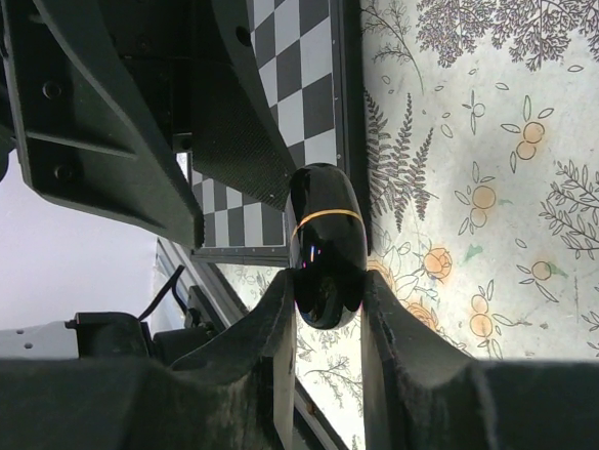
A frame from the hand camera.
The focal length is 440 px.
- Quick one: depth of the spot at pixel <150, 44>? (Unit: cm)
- 18.5 centimeters
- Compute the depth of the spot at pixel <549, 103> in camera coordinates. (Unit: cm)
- 17.5 centimeters
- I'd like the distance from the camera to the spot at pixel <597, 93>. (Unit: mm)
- 158 millimeters
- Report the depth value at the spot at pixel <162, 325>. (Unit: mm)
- 677 millimeters
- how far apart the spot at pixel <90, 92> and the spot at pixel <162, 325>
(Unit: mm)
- 571 millimeters
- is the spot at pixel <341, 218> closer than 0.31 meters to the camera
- Yes
